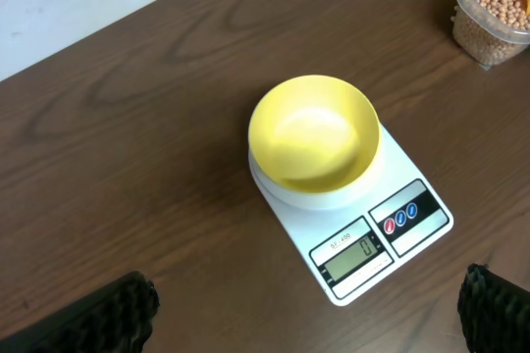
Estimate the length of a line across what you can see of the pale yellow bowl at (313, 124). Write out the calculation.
Physical size: about 11.9 cm
Edge pixels: (248, 134), (380, 134)
Size in pixels = 380 - 248 = 132 px
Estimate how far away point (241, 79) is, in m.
0.408
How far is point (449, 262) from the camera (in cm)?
32.9
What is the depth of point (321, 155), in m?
0.329
